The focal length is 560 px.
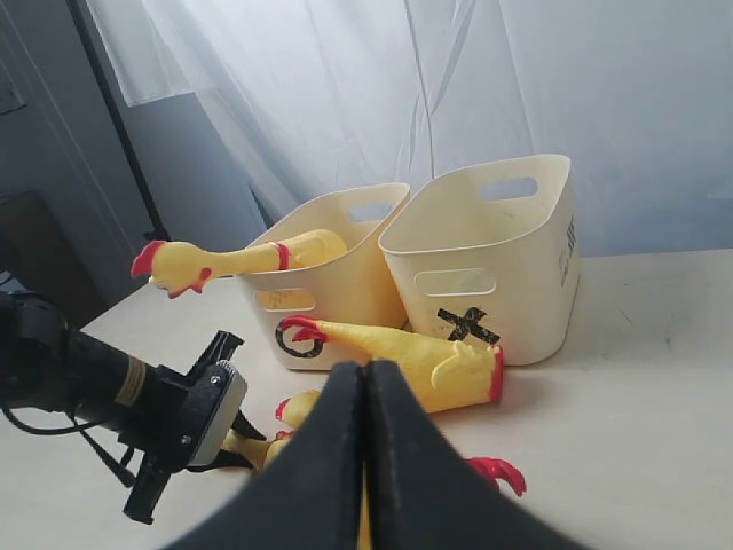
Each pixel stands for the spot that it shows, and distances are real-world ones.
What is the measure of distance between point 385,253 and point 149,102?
2.949ft

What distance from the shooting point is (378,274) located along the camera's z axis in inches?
24.47

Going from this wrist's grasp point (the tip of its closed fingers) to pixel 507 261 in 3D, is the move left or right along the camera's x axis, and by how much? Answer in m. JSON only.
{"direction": "right", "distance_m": 0.126}

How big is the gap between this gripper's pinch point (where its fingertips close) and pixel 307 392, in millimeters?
479

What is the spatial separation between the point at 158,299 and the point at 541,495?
82.1cm

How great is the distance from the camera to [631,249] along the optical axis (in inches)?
32.39

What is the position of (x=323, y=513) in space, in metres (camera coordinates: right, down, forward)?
(-0.005, 0.030, 0.065)

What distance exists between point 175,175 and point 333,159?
0.561 meters

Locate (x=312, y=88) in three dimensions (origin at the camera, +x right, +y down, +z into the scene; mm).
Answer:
(-90, -277, 967)

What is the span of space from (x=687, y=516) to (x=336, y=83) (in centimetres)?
76.4

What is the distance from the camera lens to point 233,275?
2.072 ft

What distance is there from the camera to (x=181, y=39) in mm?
1088

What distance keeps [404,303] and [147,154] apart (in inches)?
40.87

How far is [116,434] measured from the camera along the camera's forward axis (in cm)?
67.4

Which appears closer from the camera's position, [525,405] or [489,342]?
[525,405]

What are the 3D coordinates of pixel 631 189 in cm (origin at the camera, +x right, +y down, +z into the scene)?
(36.7, -8.4, 78.1)

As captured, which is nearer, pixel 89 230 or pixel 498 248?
pixel 498 248

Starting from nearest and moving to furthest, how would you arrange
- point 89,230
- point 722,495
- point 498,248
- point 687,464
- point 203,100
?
point 722,495 < point 687,464 < point 498,248 < point 203,100 < point 89,230

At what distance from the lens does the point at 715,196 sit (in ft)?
2.408

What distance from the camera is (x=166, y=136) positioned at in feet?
4.391

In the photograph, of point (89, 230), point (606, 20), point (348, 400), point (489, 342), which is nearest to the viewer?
point (348, 400)

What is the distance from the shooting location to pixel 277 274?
0.599 meters

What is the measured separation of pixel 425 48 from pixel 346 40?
0.135 meters

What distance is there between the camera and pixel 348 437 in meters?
0.086

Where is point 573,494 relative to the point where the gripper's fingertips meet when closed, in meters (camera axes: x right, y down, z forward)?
(0.150, 0.143, 0.294)

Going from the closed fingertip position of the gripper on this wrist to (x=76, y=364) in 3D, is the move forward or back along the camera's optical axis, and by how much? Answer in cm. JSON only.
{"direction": "forward", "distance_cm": 29.2}

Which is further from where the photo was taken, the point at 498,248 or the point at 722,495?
the point at 498,248
